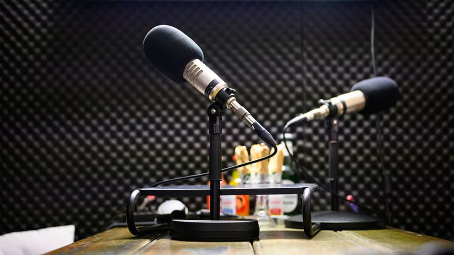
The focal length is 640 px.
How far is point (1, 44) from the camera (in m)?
1.71
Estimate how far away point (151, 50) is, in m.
1.15
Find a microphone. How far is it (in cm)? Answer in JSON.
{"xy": [194, 71], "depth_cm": 111.7}
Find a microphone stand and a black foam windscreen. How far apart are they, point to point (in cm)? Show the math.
Microphone stand: at (215, 220), depth ≈ 109.9 cm
Black foam windscreen: at (170, 51), depth ≈ 112.4 cm
Offset across the image ≈ 30.7 cm
Depth offset = 112.4 - 109.9 = 2.5 cm
Straight-line distance = √(offset across the image² + depth offset²) = √(30.7² + 2.5²) = 30.8 cm
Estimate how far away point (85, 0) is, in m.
1.73
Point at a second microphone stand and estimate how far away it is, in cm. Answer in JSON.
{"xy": [334, 213], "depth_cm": 135.7}
